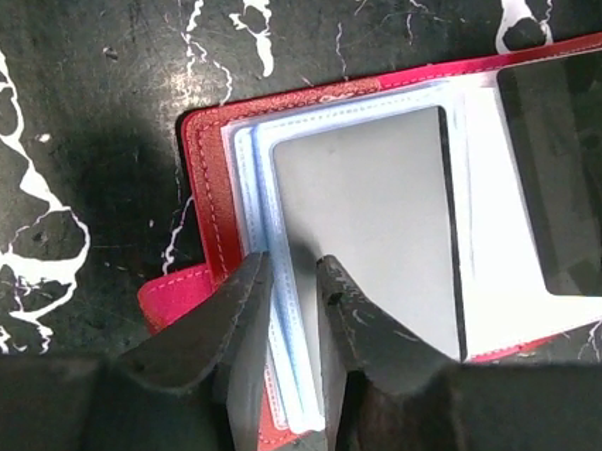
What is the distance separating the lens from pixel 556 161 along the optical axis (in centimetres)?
16.6

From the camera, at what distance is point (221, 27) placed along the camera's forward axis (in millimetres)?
139

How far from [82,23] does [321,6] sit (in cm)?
6.2

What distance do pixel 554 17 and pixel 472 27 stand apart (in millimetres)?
34

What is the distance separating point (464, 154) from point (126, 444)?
14.7cm

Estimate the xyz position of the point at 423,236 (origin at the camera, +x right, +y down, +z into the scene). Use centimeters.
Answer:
(3.7, 0.3, 16.7)

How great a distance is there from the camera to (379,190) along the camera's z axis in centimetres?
15.9

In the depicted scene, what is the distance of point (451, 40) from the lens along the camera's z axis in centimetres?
16.6

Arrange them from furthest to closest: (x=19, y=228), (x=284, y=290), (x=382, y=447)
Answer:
1. (x=284, y=290)
2. (x=19, y=228)
3. (x=382, y=447)

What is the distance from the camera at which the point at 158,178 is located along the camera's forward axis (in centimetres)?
14.4

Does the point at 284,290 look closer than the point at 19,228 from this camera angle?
No

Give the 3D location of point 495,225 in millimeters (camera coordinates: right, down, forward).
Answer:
(62, 0, 176)

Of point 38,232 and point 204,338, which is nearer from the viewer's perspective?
point 204,338

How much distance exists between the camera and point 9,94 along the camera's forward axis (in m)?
0.126

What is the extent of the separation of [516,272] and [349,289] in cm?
9.2

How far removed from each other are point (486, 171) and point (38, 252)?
129mm

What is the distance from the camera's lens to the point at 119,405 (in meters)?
0.034

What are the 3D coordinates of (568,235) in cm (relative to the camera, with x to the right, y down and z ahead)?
(8.5, 0.3, 17.4)

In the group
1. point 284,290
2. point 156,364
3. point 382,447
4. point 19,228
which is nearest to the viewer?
point 382,447

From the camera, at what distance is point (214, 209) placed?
0.148 meters

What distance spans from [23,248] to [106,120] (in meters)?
0.038

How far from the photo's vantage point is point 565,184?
0.167 meters

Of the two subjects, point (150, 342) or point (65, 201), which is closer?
point (150, 342)
